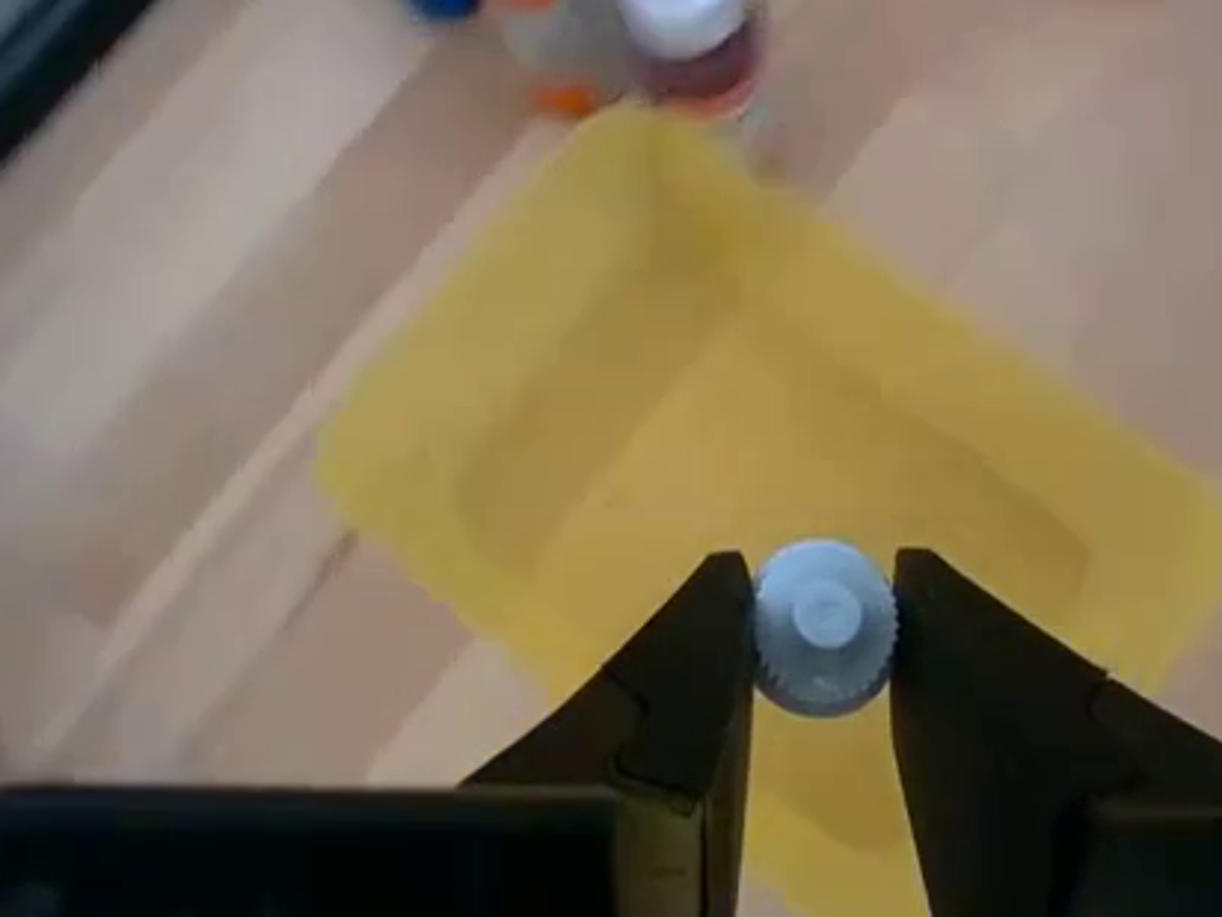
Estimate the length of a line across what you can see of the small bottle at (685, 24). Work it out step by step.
True span ≈ 3.2 cm
Endpoints: (626, 28), (759, 20)
Span in the image = sqrt((759 - 626)^2 + (28 - 20)^2) = 133 px
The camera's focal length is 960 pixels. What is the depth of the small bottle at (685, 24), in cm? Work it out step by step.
Depth = focal length * true span / span in the image = 960 * 3.2 / 133 = 23.1 cm
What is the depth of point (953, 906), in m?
0.074
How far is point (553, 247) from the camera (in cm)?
30.8
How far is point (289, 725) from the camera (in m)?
0.280
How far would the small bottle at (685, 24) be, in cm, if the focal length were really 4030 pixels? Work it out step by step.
Depth = focal length * true span / span in the image = 4030 * 3.2 / 133 = 97.0 cm
